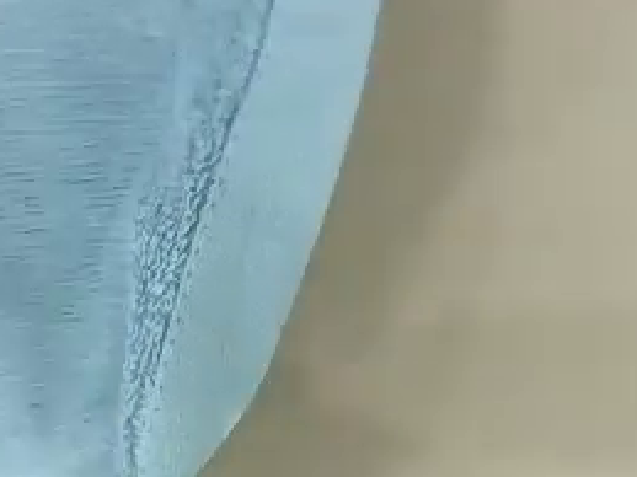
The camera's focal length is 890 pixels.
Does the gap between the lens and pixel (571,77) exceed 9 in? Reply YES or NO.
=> NO
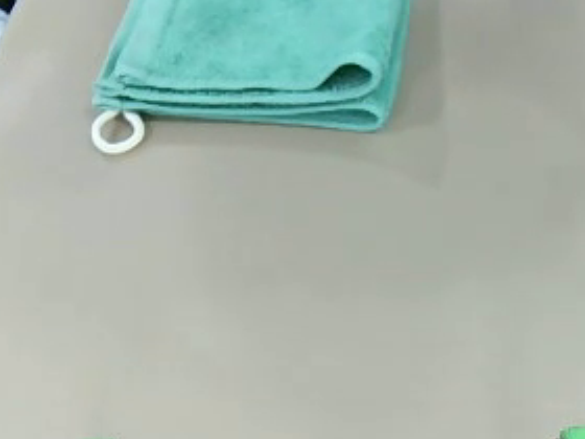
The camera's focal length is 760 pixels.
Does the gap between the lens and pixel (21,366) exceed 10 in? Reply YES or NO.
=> YES
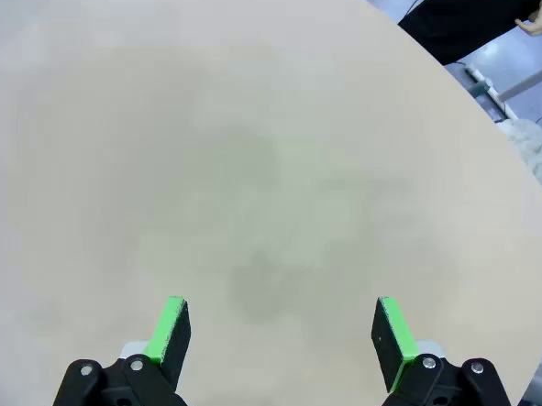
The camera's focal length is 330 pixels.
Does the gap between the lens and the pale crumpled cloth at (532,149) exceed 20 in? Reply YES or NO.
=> YES
